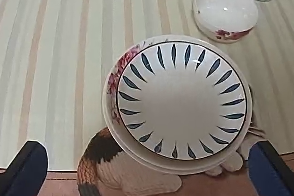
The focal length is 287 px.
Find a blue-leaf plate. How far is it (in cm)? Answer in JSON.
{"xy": [184, 104], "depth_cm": 41.1}
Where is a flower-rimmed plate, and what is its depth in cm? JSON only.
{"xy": [118, 69], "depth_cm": 39.9}
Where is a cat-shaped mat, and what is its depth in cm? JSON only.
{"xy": [119, 169], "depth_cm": 36.5}
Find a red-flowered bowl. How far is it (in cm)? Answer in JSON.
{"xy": [226, 13], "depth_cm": 51.7}
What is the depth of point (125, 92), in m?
0.39
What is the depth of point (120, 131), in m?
0.35
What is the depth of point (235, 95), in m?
0.40
